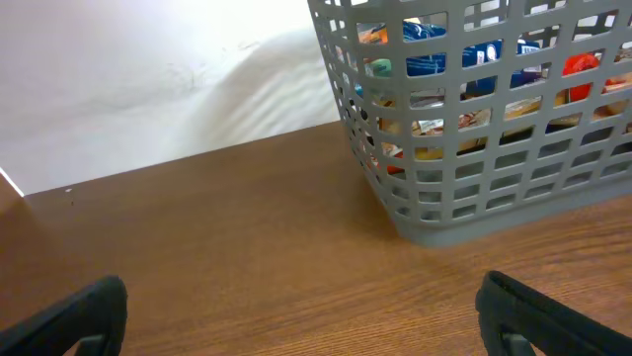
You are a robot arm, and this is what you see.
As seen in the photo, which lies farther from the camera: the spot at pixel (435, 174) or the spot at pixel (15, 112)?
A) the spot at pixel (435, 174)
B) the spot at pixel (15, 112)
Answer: B) the spot at pixel (15, 112)
